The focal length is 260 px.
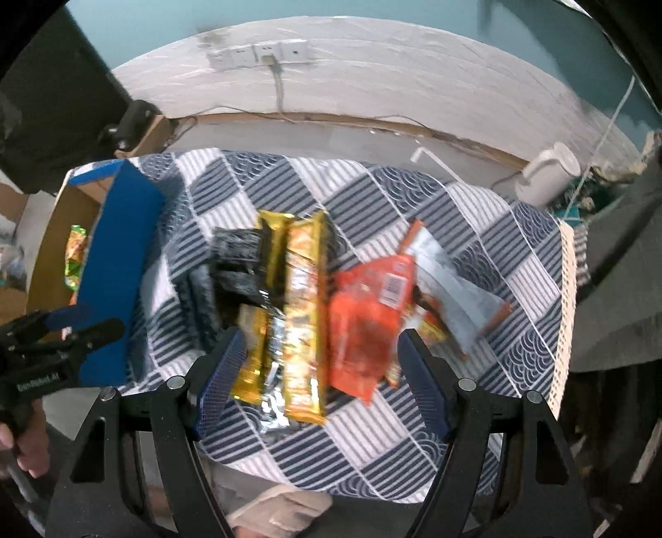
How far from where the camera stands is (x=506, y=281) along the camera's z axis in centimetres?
27.4

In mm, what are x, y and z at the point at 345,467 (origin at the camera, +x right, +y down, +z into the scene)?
(29, 224, 221)

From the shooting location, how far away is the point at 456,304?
0.229 m

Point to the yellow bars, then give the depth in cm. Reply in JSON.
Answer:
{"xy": [298, 314], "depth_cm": 24.7}

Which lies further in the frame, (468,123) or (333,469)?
(468,123)

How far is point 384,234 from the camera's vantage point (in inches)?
11.99

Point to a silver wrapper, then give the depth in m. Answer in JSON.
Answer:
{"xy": [450, 285], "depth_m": 0.231}

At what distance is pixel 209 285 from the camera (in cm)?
23.7

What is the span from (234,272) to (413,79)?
71.7 cm

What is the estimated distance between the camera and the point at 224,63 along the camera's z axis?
590 millimetres

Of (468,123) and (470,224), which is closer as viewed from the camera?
(470,224)

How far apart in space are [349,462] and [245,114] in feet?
3.491

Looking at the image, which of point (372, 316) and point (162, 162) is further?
point (162, 162)

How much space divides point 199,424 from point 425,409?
0.257 ft

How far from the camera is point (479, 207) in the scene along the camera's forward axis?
0.936 ft

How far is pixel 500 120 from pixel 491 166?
191mm

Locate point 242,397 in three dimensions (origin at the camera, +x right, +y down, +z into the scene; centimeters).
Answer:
(-8.8, 14.5, 25.3)

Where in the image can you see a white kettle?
(545,174)

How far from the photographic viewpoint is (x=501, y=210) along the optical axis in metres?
0.281

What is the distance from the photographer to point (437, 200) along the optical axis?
0.292m
